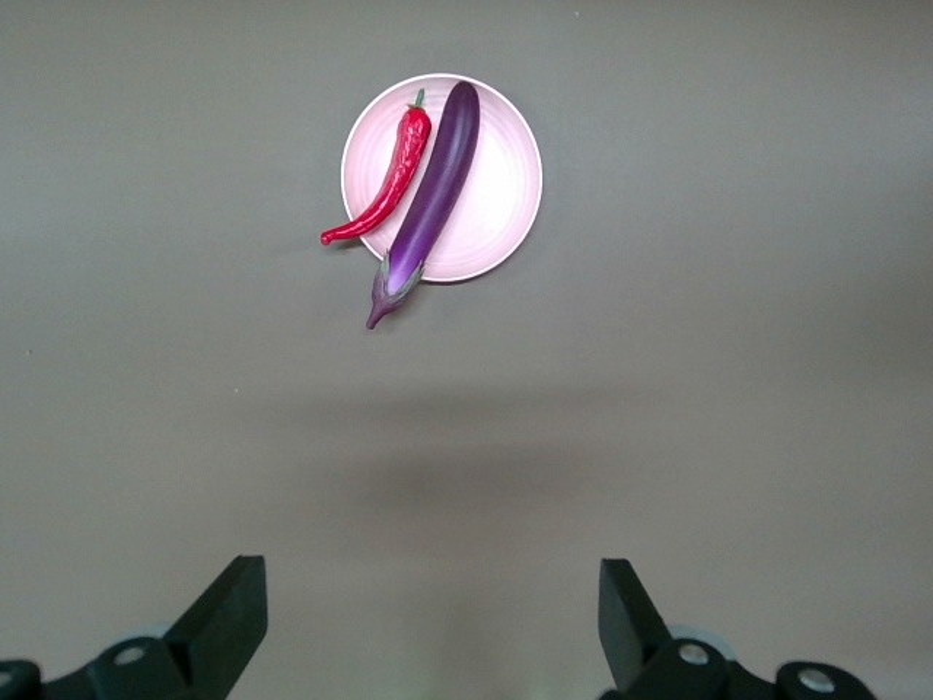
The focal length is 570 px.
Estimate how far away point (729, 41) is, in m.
0.558
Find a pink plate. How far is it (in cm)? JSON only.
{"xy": [490, 219], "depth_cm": 57.7}
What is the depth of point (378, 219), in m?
0.554
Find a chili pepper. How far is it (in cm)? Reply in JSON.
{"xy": [416, 123], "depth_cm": 54.0}
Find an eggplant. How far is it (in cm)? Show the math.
Pixel: (400, 273)
Edge pixels: (385, 314), (476, 90)
Size in the image = √((476 - 385)² + (314 - 90)²) = 242 px
Physical size ≈ 23.0 cm
Distance from the camera = focal length × physical size / size in the image = 570 × 23.0 / 242 = 54.2 cm
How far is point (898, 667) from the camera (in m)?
0.671
